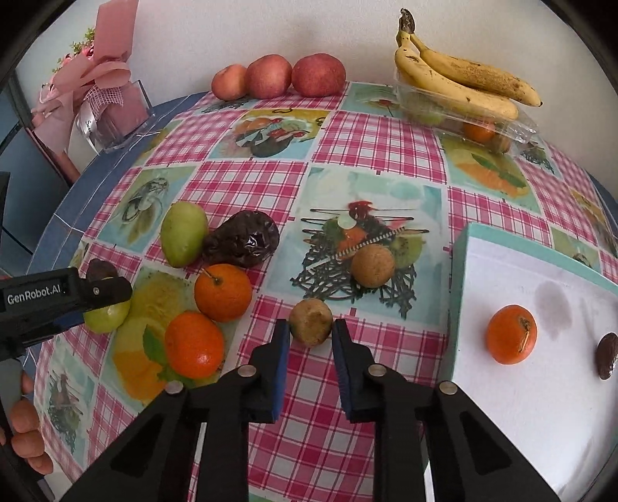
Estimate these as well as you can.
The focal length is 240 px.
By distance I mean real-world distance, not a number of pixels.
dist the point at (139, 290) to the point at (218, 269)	3.9 inches
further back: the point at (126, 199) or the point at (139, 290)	the point at (126, 199)
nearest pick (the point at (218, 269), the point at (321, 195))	the point at (218, 269)
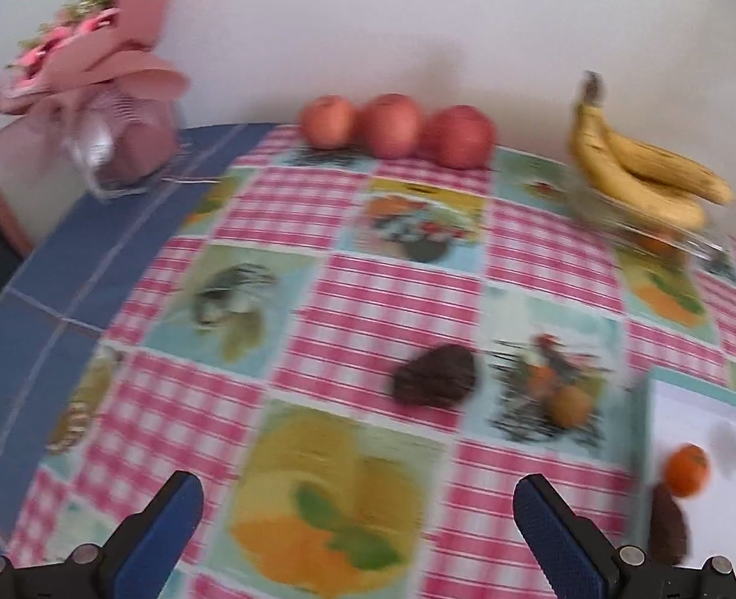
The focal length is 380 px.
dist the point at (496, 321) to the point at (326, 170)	9.6 inches
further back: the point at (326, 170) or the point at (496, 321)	the point at (326, 170)
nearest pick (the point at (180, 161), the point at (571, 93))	the point at (571, 93)
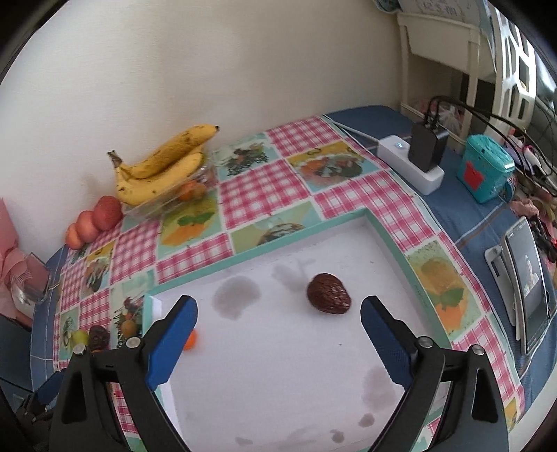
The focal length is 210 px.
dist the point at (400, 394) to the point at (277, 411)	4.7 inches
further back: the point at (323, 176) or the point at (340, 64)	the point at (340, 64)
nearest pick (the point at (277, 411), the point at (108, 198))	the point at (277, 411)
